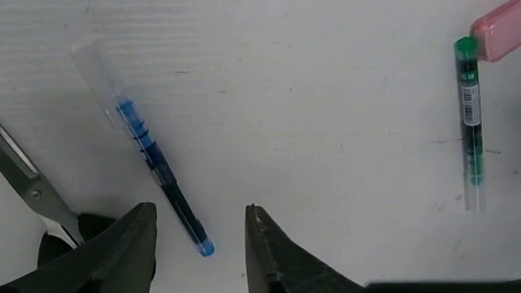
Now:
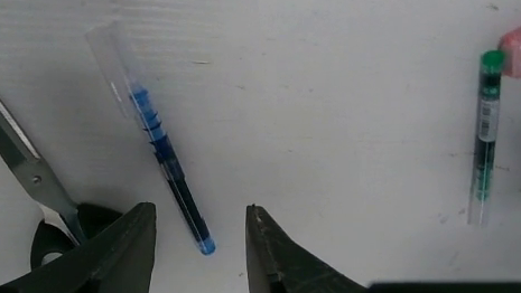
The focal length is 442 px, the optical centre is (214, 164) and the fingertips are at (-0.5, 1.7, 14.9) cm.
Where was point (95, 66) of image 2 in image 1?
[82, 83]
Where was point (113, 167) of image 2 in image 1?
[108, 176]
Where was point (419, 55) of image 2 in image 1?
[393, 47]
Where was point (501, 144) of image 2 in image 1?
[488, 128]
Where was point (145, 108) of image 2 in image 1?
[131, 117]
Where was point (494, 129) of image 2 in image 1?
[478, 113]
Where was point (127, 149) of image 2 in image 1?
[119, 159]
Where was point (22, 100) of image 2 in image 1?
[18, 119]
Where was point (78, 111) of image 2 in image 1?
[70, 126]
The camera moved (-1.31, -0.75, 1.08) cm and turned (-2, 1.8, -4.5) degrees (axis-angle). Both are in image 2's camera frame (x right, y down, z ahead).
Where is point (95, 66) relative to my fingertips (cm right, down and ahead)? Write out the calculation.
In image 1: (82, 83)
Lens distortion: small
With the camera's turn undone = (82, 83) rotated by (2, -1.8, 4.5) degrees = (73, 55)
Disparity in x = 73 − 95 = -22 px
Pixels from centre = 73 − 214 = -141 px
Depth = (focal length × move right − pixels from centre × move ahead) ÷ disparity = (442 × (-1.31) − (-141) × 1.08) ÷ (-22) = (-579.02 − (-152.28)) ÷ (-22) = -426.74 ÷ (-22) = 19.4 cm
Right of the camera = (x − centre x) × depth ÷ focal length = (95 − 214) × 19.4 ÷ 442 = -5.2 cm
Down from the camera = (y − centre y) × depth ÷ focal length = (66 − 164) × 19.4 ÷ 442 = -4.3 cm
From the fingertips = (right, down, depth) − fingertips = (-5.2, -4.3, 19.4) − (-0.5, 1.7, 14.9) = (-4.7, -6.0, 4.5) cm
Would the fingertips close on that exact spot? no
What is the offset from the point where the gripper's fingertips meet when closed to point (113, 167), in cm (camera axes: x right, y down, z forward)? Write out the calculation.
In image 1: (108, 176)
Lens distortion: small
With the camera's turn undone = (108, 176) rotated by (2, -1.8, 4.5) degrees = (93, 152)
Disparity in x = 93 − 113 = -20 px
Pixels from centre = 93 − 214 = -121 px
Depth = (focal length × move right − pixels from centre × move ahead) ÷ disparity = (442 × (-1.31) − (-121) × 1.08) ÷ (-20) = (-579.02 − (-130.68)) ÷ (-20) = -448.34 ÷ (-20) = 22.4 cm
Right of the camera = (x − centre x) × depth ÷ focal length = (113 − 214) × 22.4 ÷ 442 = -5.1 cm
Down from the camera = (y − centre y) × depth ÷ focal length = (167 − 164) × 22.4 ÷ 442 = 0.2 cm
From the fingertips = (right, down, depth) − fingertips = (-5.1, 0.2, 22.4) − (-0.5, 1.7, 14.9) = (-4.6, -1.5, 7.5) cm
Would the fingertips close on that exact spot? no
